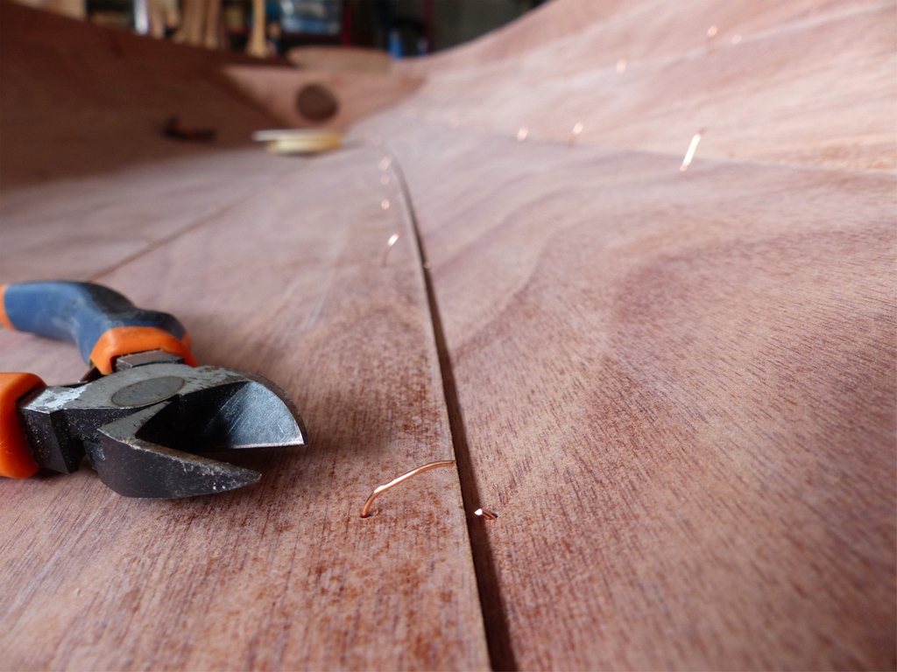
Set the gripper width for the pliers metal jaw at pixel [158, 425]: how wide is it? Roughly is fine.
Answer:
3 cm
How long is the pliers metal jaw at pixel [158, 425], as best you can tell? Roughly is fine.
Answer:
5 cm
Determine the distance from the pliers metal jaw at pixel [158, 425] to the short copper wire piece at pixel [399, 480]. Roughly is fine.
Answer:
5 cm
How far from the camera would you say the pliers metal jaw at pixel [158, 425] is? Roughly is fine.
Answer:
14 cm
